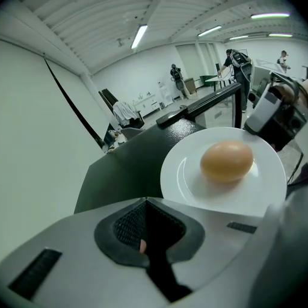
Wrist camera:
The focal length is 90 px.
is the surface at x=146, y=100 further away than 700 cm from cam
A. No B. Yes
A. No
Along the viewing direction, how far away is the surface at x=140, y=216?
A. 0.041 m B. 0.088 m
B. 0.088 m
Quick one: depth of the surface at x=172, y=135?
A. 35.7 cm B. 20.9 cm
B. 20.9 cm
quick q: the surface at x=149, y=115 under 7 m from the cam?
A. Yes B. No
A. Yes
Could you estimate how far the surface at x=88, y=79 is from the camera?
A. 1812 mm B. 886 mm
A. 1812 mm
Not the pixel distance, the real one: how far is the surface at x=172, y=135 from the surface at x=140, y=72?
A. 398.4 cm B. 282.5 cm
A. 398.4 cm
